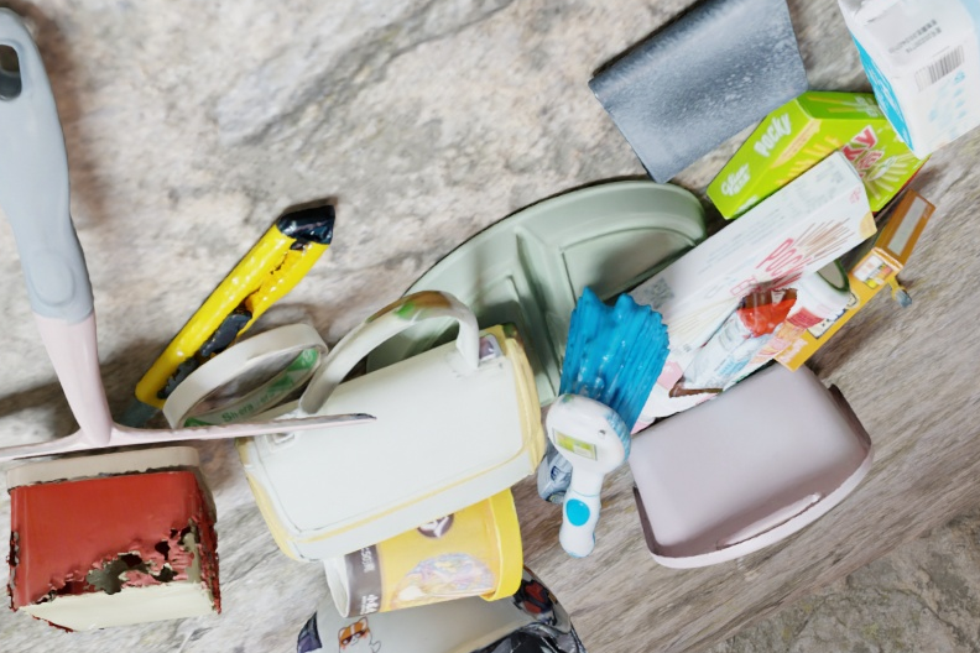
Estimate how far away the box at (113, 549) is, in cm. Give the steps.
Edge pixels: (10, 538), (216, 538)
Physical size parallel to the image plane ≈ 10.5 cm
Size in the image = 216 - 10 = 206 px
Focal length ≈ 1140 px
Distance = focal length * physical size / size in the image = 1140 * 10.5 / 206 = 58.1 cm
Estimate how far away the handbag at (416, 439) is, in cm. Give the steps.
Edge pixels: (247, 479), (530, 363)
Physical size parallel to the image plane ≈ 16.4 cm
Size in the image = sqrt((530 - 247)^2 + (479 - 363)^2) = 306 px
Distance = focal length * physical size / size in the image = 1140 * 16.4 / 306 = 61.1 cm
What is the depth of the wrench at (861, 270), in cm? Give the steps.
Edge pixels: (917, 192), (755, 367)
Physical size parallel to the image plane ≈ 17.3 cm
Size in the image = sqrt((917 - 755)^2 + (367 - 192)^2) = 238 px
Distance = focal length * physical size / size in the image = 1140 * 17.3 / 238 = 82.9 cm
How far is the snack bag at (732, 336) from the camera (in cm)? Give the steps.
Edge pixels: (670, 395), (795, 291)
Physical size parallel to the image plane ≈ 10.3 cm
Size in the image = sqrt((795 - 670)^2 + (395 - 291)^2) = 163 px
Distance = focal length * physical size / size in the image = 1140 * 10.3 / 163 = 72.0 cm
